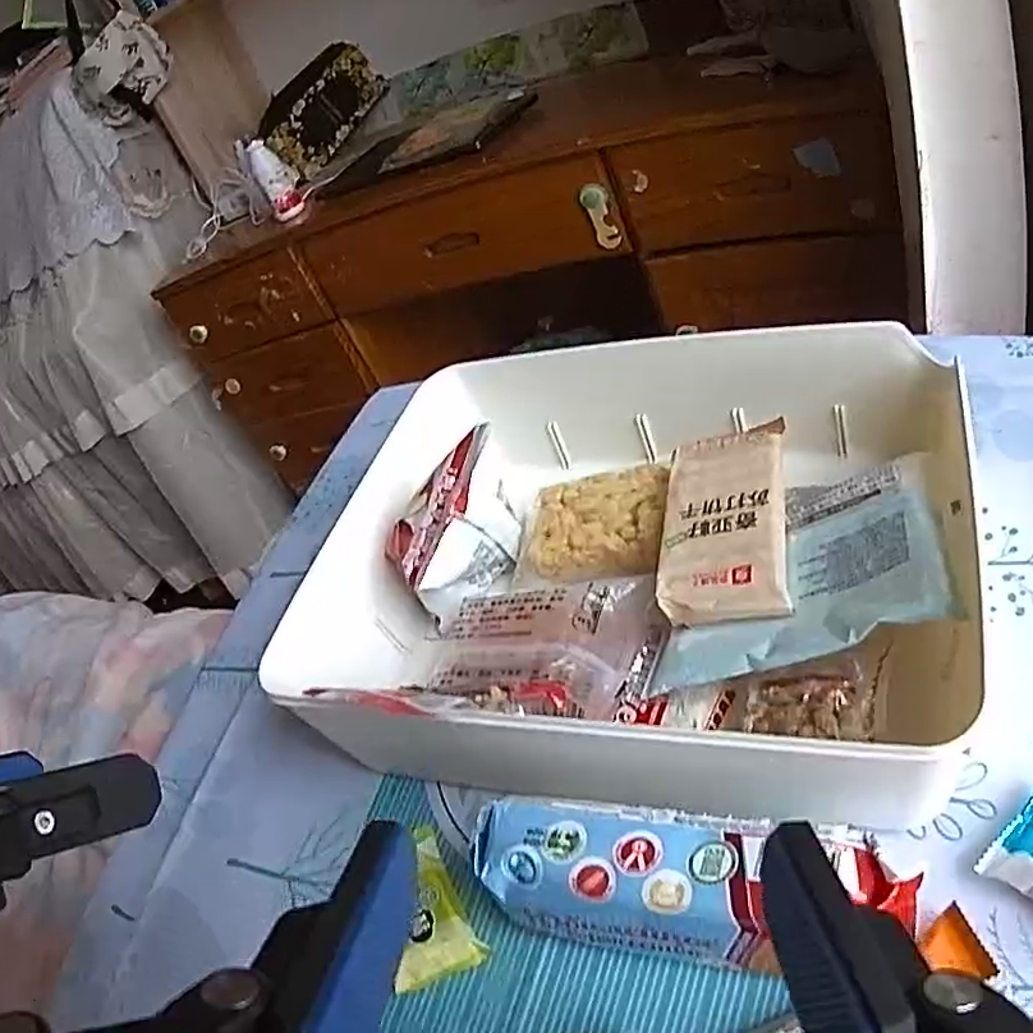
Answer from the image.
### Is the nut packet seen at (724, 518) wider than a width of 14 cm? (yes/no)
no

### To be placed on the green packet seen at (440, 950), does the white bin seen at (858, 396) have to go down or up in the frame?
down

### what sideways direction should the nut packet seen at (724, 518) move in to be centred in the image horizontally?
left

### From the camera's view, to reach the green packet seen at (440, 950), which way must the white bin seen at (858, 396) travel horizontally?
left

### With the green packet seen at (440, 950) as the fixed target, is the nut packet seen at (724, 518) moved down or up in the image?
down

